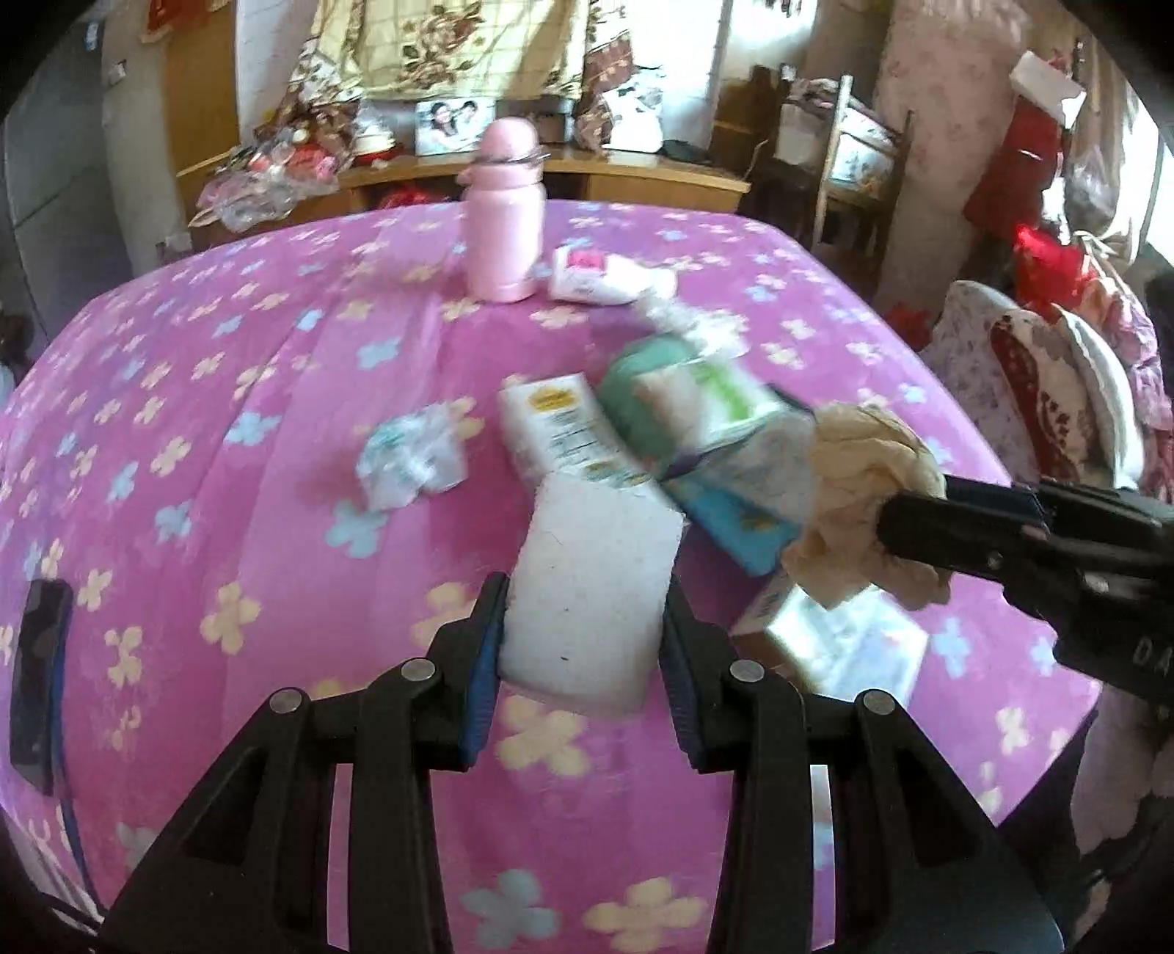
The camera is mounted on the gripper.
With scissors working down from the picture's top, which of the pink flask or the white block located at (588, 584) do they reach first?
the pink flask
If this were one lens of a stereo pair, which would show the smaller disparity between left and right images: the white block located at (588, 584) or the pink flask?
the pink flask
